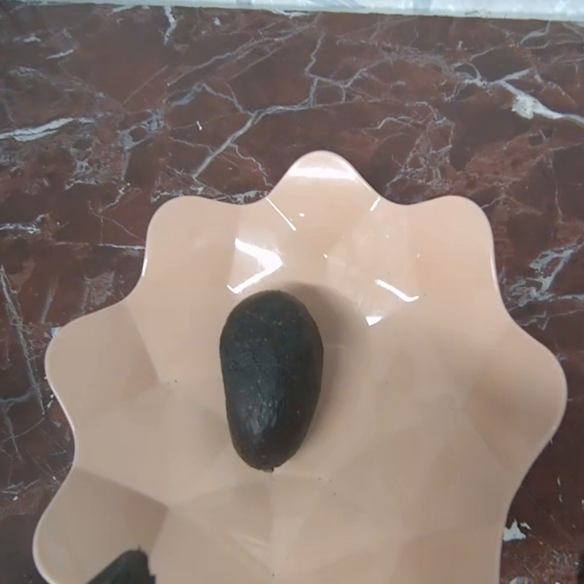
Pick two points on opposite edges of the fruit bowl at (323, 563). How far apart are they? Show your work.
Physical size ≈ 23.7 cm
Edges: (46, 354), (505, 516)
Size in pixels = √((505 − 46)² + (516 − 354)²) = 487 px
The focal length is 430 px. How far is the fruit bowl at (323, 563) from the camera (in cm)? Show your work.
Depth = focal length × physical size / size in pixels = 430 × 23.7 / 487 = 20.9 cm
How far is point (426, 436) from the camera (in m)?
0.235
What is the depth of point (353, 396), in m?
0.259
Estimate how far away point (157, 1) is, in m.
0.500
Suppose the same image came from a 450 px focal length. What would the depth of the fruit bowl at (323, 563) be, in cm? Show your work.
Depth = focal length × physical size / size in pixels = 450 × 23.7 / 487 = 21.9 cm
